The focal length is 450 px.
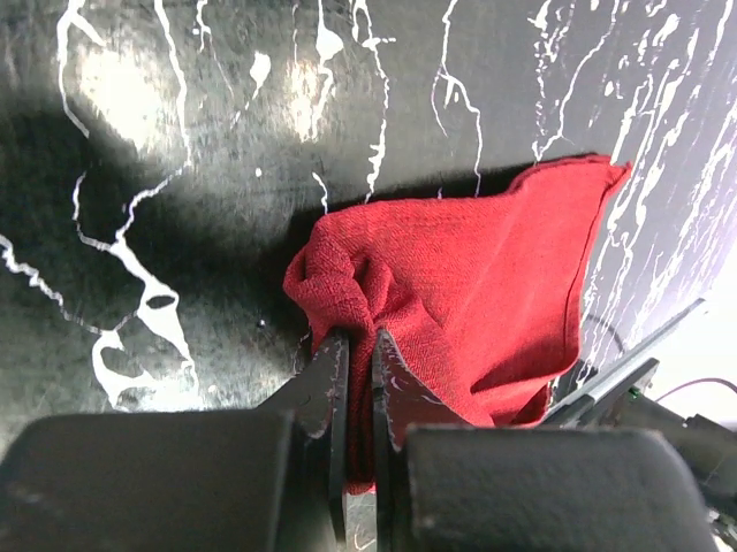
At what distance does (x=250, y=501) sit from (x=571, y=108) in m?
0.222

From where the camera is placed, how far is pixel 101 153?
0.097 m

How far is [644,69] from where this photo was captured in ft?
0.777

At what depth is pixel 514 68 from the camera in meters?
0.170

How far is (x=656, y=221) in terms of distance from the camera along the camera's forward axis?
35.5cm

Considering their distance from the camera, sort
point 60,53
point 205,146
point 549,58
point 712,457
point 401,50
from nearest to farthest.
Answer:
point 712,457
point 60,53
point 205,146
point 401,50
point 549,58

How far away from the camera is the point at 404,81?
141 mm

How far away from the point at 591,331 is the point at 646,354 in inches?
9.18

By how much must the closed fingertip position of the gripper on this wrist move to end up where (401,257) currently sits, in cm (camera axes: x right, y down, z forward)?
(1.4, -2.8, 1.9)

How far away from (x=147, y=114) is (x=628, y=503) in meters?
0.110

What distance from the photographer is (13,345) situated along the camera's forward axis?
4.01 inches

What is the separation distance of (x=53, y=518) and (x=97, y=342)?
98 mm

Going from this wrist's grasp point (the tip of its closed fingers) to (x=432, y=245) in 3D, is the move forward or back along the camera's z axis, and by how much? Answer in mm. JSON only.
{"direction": "forward", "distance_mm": 28}

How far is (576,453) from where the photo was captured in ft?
0.107

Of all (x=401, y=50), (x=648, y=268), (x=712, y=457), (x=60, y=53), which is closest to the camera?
(x=712, y=457)

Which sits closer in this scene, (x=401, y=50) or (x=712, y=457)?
(x=712, y=457)

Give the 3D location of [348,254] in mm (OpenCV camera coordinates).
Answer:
(-7, -8, 148)

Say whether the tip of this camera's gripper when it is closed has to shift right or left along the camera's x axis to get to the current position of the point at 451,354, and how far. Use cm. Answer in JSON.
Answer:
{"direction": "right", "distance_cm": 3.7}

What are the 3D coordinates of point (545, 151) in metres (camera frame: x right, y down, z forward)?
(0.082, -0.060, 0.208)

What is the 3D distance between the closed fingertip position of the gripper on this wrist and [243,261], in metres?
0.047

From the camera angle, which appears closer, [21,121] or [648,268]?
[21,121]

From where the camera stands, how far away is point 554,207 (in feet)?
0.758

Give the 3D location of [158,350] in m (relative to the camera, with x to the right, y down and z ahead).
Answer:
(-0.060, 0.020, 0.126)

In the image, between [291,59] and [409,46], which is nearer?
[291,59]

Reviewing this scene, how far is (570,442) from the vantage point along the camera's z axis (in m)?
0.033

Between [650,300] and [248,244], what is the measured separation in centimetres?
44.8

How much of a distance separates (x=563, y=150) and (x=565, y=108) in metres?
0.021
